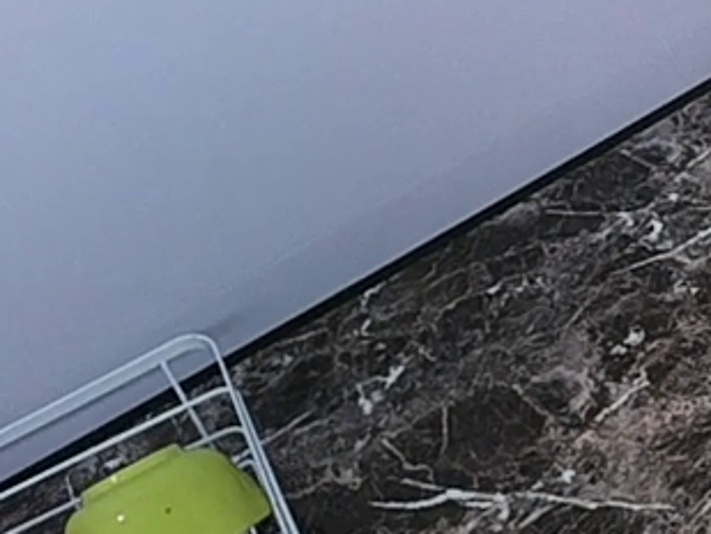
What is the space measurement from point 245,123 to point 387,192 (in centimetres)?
13.2

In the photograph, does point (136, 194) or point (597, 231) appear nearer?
point (136, 194)

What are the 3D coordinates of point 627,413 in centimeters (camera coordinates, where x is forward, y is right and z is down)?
(43.9, 15.9, 8.5)

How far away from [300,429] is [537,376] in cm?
15.6

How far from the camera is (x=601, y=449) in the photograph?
0.43 metres

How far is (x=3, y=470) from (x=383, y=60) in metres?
0.42

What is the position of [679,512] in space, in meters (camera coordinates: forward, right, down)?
(0.382, 0.173, 0.129)

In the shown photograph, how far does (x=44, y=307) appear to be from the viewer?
0.52m

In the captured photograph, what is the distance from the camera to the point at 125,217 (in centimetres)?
51.4

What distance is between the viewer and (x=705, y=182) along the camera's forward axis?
0.57 meters

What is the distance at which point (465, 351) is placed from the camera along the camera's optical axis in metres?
0.52

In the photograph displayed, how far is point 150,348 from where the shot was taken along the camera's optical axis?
0.57 meters

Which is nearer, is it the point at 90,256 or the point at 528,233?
the point at 90,256

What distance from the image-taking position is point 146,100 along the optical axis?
482 millimetres

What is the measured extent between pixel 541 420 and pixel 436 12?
29.1 cm

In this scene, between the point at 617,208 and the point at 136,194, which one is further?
the point at 617,208

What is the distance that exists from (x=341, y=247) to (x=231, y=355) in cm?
11.8

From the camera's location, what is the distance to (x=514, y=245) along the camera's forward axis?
0.58 metres

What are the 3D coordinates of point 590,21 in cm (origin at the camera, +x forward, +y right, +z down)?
(60.6, 19.3, -20.0)

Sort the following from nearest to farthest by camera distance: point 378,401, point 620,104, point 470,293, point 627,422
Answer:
point 627,422 < point 378,401 < point 470,293 < point 620,104

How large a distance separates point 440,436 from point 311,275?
7.34 inches

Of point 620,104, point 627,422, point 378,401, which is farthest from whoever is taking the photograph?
point 620,104

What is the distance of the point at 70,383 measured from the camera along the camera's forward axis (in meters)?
0.56
